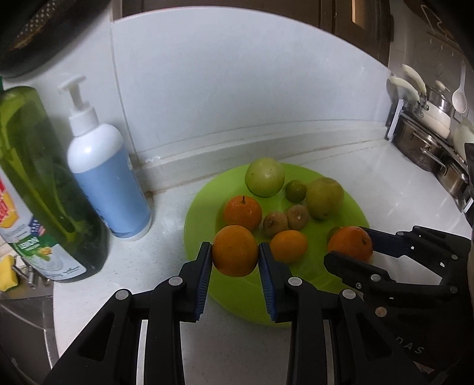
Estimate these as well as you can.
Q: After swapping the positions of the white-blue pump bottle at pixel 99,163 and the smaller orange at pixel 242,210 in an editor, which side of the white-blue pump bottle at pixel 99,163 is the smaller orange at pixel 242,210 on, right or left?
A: left
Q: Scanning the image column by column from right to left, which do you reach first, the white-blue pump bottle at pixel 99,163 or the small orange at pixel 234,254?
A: the small orange
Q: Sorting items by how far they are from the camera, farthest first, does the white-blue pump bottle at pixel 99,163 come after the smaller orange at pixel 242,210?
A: yes
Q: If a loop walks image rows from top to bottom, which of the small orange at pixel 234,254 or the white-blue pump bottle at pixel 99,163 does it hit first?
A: the white-blue pump bottle
